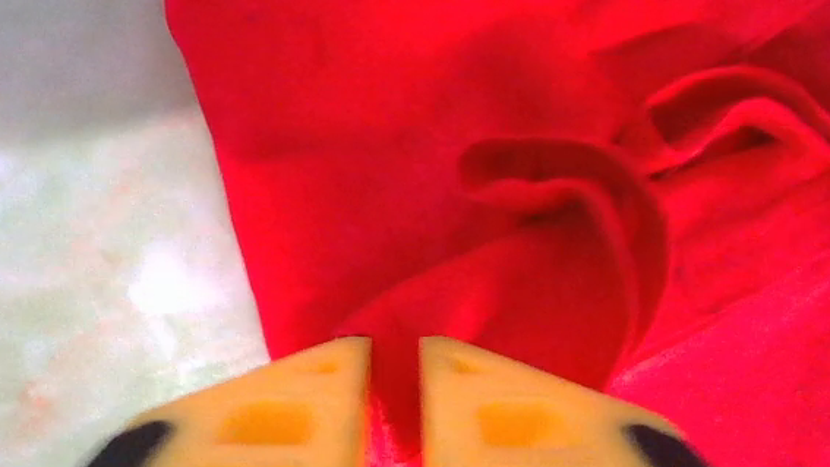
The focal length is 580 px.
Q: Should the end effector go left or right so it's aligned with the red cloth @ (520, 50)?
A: Right, judging by the image.
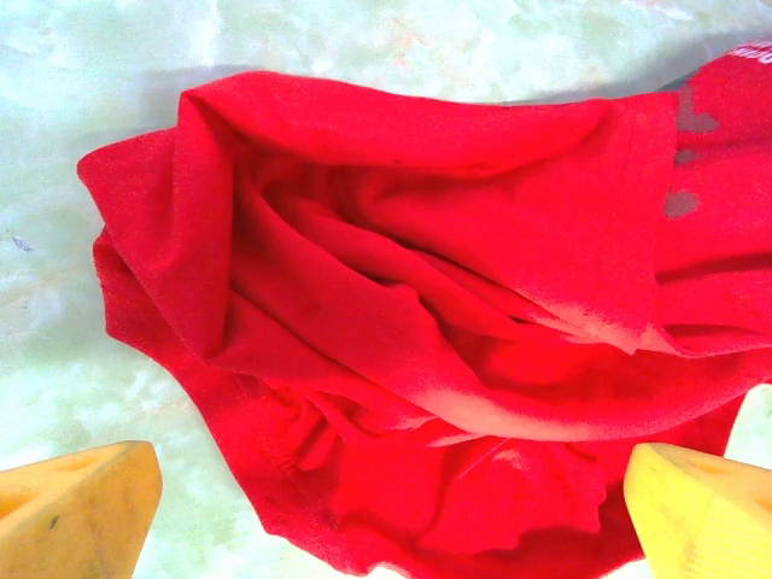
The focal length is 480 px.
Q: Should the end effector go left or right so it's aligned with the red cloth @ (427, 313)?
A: Right, judging by the image.
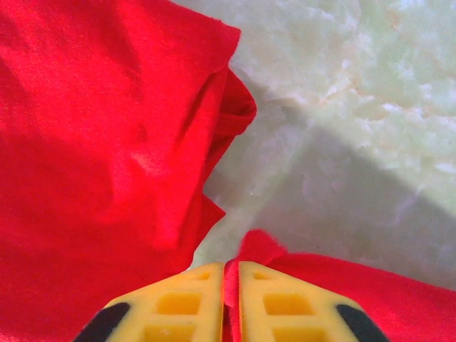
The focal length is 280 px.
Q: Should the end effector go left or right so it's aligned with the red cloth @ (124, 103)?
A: Left, judging by the image.
